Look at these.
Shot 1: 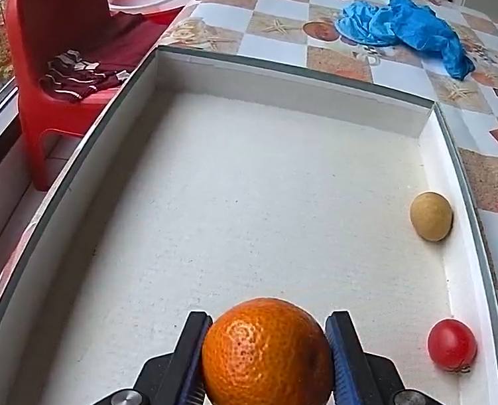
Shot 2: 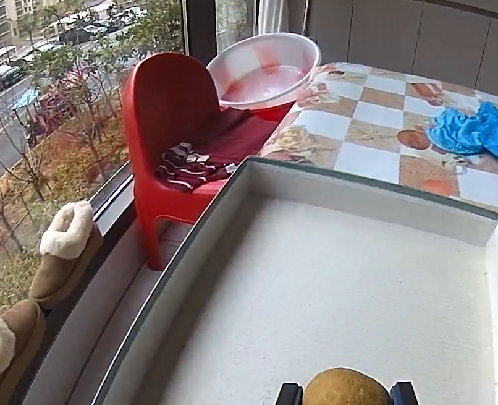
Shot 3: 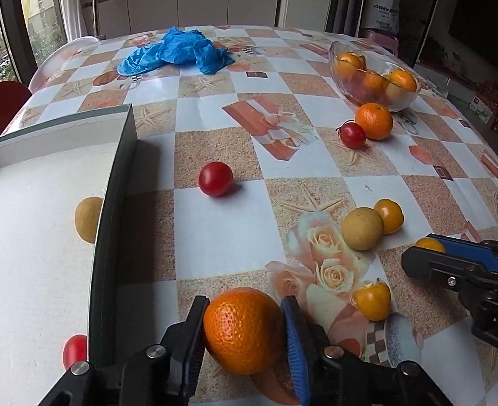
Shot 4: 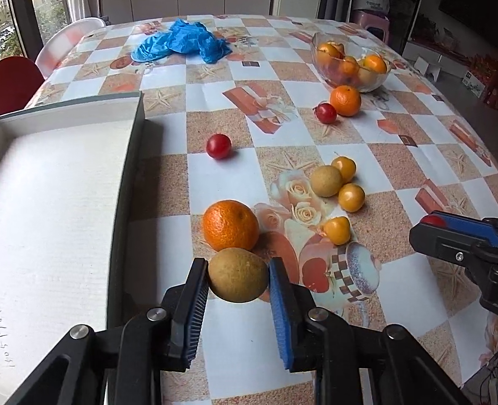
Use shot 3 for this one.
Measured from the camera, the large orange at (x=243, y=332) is 3 inches away.
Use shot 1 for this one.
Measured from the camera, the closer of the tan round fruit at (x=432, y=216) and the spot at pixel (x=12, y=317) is the spot at pixel (x=12, y=317).
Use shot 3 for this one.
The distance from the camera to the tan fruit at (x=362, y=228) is 5 inches.
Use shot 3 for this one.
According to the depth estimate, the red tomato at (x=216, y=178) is 6 inches from the camera.
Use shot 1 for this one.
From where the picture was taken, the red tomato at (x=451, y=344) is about 6 inches away.
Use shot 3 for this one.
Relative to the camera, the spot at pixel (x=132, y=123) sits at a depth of 7 inches.
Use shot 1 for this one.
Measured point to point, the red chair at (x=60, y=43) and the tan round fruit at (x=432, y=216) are 34 inches apart.
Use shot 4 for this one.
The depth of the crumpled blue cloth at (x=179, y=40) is 13 inches.
